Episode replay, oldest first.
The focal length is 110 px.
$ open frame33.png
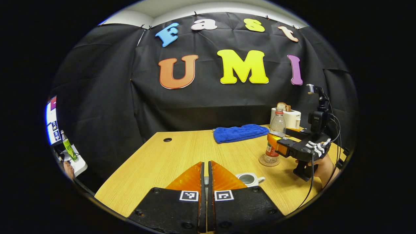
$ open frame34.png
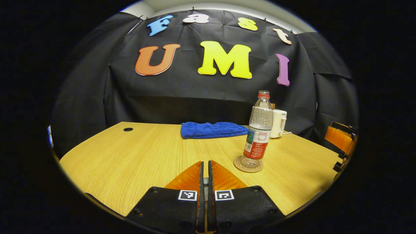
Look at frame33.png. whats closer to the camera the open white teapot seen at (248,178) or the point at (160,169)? the open white teapot seen at (248,178)
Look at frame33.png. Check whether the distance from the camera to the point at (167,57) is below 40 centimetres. Nope.
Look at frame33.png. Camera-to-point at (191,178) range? Roughly 9.3 centimetres from the viewpoint.
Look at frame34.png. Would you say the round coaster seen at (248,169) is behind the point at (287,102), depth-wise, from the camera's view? Nope.
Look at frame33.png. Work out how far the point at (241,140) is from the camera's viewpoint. I'd say 52.3 centimetres.
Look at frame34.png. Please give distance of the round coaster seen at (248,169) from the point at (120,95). roughly 81.9 centimetres
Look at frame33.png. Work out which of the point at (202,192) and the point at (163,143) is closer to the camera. The point at (202,192) is the nearer one.
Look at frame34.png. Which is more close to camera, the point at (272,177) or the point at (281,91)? The point at (272,177) sits closer.
